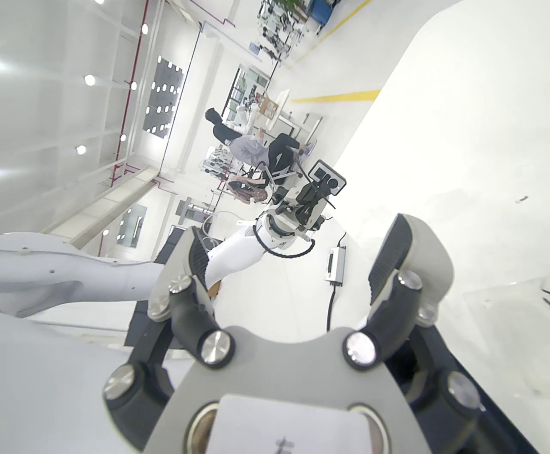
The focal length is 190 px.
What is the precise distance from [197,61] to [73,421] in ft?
24.53

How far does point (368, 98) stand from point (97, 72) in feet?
20.96

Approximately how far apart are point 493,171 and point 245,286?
126.92 inches

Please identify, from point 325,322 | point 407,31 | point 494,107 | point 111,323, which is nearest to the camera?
point 494,107

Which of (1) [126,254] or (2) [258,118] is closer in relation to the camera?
(2) [258,118]

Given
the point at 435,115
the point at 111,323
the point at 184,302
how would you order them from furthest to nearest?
the point at 111,323, the point at 435,115, the point at 184,302

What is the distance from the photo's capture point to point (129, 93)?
544.7cm

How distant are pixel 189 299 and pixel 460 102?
522 mm

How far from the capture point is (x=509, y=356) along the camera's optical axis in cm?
21.1

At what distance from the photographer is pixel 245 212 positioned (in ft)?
15.06

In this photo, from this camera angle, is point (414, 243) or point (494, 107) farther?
point (494, 107)

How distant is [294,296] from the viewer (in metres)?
1.78

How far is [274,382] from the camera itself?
1.96 inches

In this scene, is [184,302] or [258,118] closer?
[184,302]

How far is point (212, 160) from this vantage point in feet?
19.26

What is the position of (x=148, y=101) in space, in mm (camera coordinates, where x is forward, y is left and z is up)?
(5762, 4324, 3327)

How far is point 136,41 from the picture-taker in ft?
16.92

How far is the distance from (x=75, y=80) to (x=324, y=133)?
5673mm

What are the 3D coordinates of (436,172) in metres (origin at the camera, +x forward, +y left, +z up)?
(0.359, -0.272, 0.075)

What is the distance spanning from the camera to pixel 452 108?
37.4 centimetres

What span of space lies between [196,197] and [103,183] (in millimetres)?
2435

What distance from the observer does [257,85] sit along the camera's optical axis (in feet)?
18.96

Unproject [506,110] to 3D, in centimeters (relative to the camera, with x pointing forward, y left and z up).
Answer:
(29.6, -33.4, 15.7)
